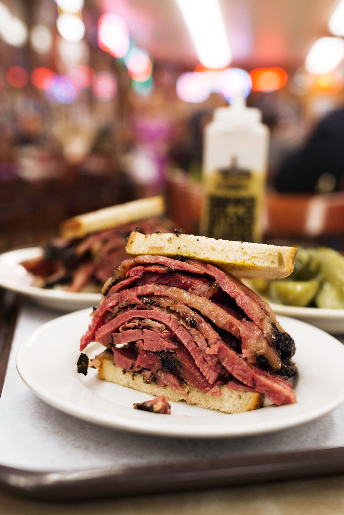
The direct distance between the pastrami sandwich at (194,323) and the crusty bread crust at (218,253) works out to 46 millimetres.
The pastrami sandwich at (194,323) has a width of 125 millimetres.
The estimated length of the crusty bread crust at (218,253) is 101 millimetres.
The maximum extent of the bottom slice of bread is roughly 99 millimetres.
From the camera's viewpoint, the closer of the bottle cap and the bottom slice of bread is the bottom slice of bread.
From the lens, the crusty bread crust at (218,253) is about 380 millimetres away.
Of the pastrami sandwich at (194,323) and the sandwich on plate in background at (94,245), the one farther from the camera is the sandwich on plate in background.
